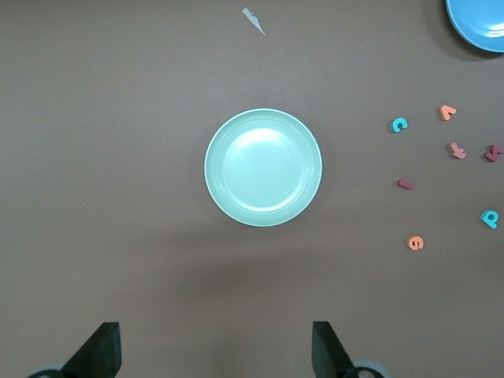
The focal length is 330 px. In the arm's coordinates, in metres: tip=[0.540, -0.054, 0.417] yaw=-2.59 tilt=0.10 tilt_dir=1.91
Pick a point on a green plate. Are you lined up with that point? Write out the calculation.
Green plate: pixel (263, 168)
Going straight down, the gripper lands at: (236, 196)
Gap right in the picture ≈ 0.046 m
Gap up in the picture ≈ 0.048 m
Picture right, in the arm's axes = (cos(yaw), sin(yaw)) = (cos(-2.59), sin(-2.59)) = (-0.852, -0.524)
Picture up, in the arm's axes = (-sin(yaw), cos(yaw)) = (0.524, -0.852)
Move = gap right × picture right + gap up × picture up = 0.046 × (-0.852, -0.524) + 0.048 × (0.524, -0.852) = (-0.014, -0.065) m
New position = tip + move = (0.540, -0.054) + (-0.014, -0.065) = (0.526, -0.119) m
Length of the move = √((-0.014)² + (-0.065)²) = 0.066 m
Lined up (within 0.02 m)? 0.066 ≥ 0.02, so no
